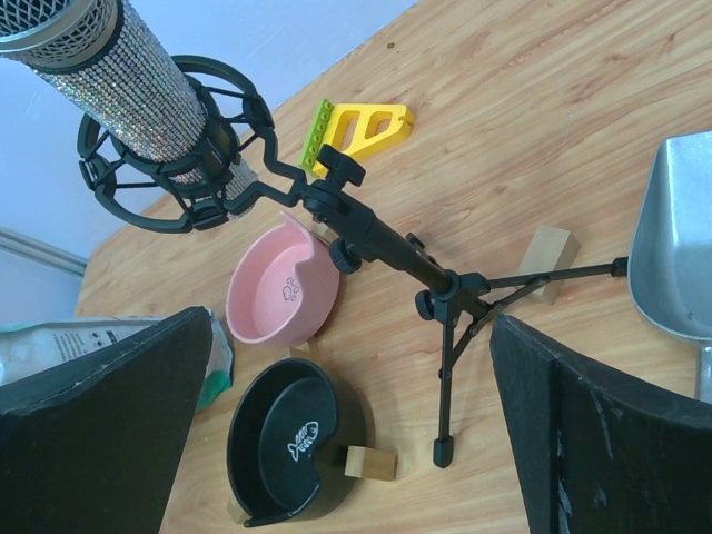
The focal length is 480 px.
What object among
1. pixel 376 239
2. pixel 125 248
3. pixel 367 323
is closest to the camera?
pixel 376 239

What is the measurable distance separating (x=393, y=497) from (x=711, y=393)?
8.95 inches

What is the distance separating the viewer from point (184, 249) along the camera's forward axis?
0.739 meters

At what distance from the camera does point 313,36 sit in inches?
25.00

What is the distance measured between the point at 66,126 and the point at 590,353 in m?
0.782

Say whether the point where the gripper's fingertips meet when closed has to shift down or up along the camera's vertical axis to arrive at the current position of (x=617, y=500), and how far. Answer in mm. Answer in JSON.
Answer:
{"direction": "down", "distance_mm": 19}

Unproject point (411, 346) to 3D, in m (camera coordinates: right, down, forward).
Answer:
(0.047, 0.067, 0.405)

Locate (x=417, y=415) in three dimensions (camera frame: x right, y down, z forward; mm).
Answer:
(49, 117, 375)

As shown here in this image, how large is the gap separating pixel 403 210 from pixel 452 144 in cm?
8.1

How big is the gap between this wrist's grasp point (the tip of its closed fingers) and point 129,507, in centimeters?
7.4

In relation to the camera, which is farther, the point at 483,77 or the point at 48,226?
the point at 48,226

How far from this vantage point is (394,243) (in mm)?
273

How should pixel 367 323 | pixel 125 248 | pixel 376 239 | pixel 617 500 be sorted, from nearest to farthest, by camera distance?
1. pixel 617 500
2. pixel 376 239
3. pixel 367 323
4. pixel 125 248

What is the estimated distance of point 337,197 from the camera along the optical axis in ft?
0.782

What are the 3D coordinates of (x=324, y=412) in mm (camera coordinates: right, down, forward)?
(-26, 123, 406)

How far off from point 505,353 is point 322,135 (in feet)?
1.631

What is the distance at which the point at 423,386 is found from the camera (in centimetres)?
38.2

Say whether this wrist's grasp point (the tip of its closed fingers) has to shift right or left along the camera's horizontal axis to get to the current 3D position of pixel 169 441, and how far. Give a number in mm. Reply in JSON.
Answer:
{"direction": "left", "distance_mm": 45}

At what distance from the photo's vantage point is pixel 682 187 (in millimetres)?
293

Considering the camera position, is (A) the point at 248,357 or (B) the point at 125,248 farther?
(B) the point at 125,248

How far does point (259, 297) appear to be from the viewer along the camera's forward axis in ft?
1.713

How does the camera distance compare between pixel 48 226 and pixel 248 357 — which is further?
pixel 48 226

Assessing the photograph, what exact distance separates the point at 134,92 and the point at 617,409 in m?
0.185

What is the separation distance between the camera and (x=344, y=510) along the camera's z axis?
384mm

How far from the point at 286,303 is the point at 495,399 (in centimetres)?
23.9

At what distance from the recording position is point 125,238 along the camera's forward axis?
3.000ft

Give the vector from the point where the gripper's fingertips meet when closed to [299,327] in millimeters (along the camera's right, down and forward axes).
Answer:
(-49, 39, 294)
